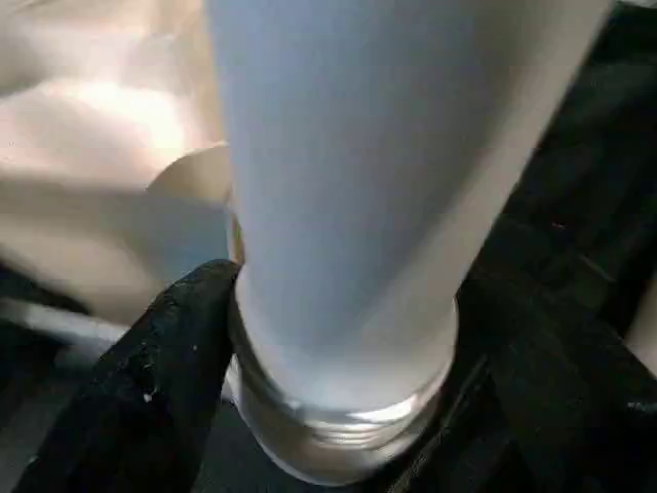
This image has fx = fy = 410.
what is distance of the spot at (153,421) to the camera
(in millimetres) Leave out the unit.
65
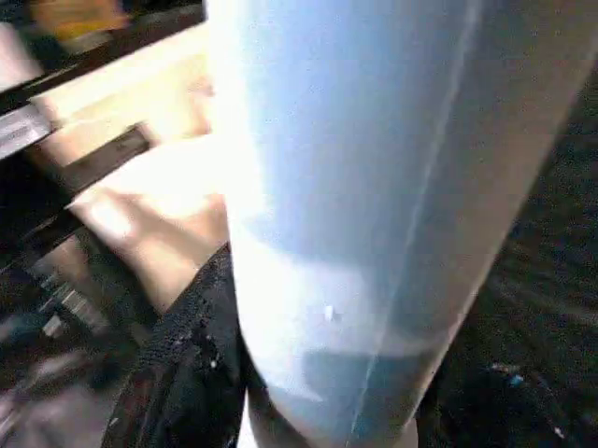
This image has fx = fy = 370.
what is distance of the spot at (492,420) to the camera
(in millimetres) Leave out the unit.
63
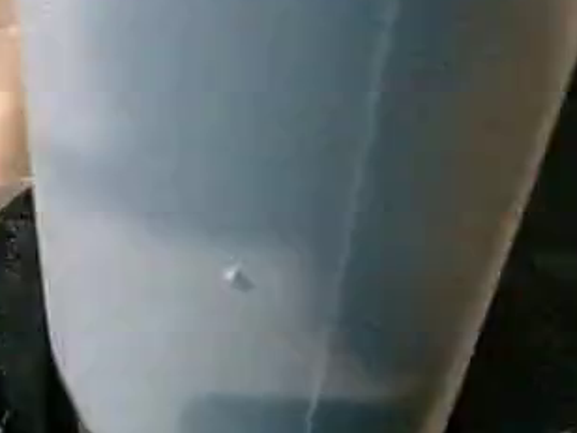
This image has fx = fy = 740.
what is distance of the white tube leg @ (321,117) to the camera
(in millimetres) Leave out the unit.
47
